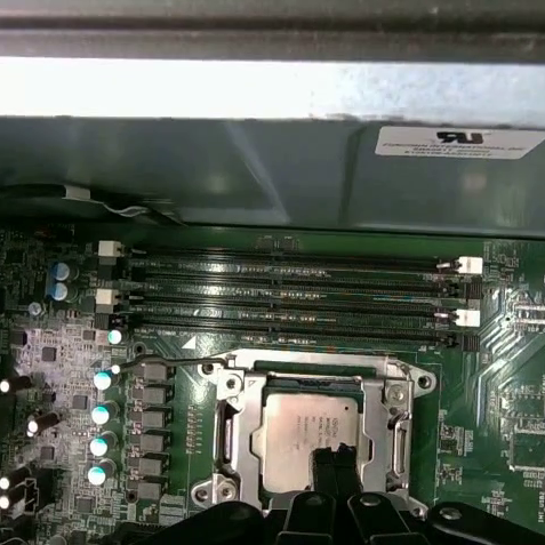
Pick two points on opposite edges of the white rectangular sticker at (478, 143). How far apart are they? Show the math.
Actual size ≈ 3.0 cm
Opposite edges: (378, 140), (536, 145)
Apparent size = √((536 - 378)² + (145 - 140)²) = 158 px
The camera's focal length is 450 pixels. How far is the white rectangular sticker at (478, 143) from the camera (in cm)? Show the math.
Distance = focal length · actual size / apparent size = 450 · 3.0 / 158 = 8.5 cm
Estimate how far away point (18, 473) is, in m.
0.200
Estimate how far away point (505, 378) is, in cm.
19.1
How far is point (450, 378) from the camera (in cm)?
19.2
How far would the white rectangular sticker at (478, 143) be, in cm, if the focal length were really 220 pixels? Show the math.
Distance = focal length · actual size / apparent size = 220 · 3.0 / 158 = 4.2 cm
